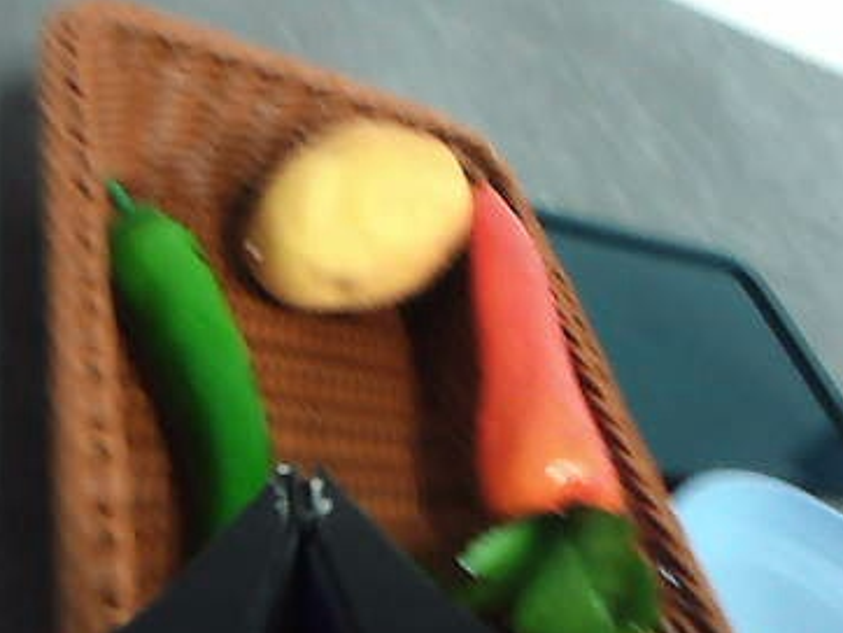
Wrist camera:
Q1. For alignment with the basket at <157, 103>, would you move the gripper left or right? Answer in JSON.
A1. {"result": "left"}

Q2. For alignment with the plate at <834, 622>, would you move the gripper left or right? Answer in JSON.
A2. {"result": "right"}

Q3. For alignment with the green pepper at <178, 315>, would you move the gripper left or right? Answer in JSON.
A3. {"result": "left"}

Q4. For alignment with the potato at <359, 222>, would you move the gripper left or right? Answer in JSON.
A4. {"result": "right"}

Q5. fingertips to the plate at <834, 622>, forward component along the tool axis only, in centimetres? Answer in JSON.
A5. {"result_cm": 24.4}

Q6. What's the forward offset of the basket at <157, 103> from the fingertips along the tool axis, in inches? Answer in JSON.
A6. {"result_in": 10.0}

